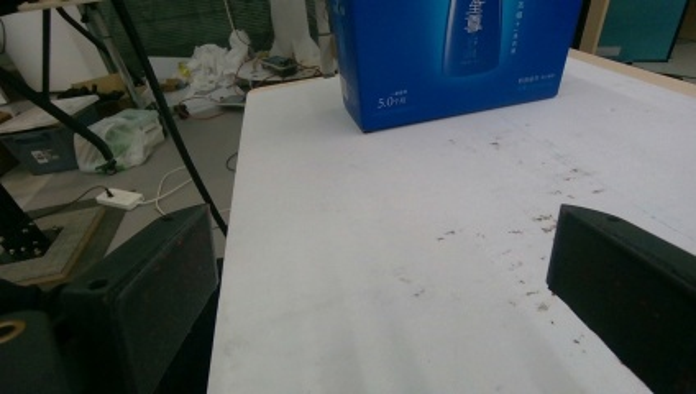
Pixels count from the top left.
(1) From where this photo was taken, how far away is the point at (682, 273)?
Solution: 6.3 cm
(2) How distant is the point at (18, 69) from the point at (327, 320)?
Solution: 365.4 cm
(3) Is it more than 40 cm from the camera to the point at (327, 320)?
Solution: No
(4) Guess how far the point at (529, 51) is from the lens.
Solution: 38.8 cm
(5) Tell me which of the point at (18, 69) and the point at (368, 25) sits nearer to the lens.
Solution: The point at (368, 25)
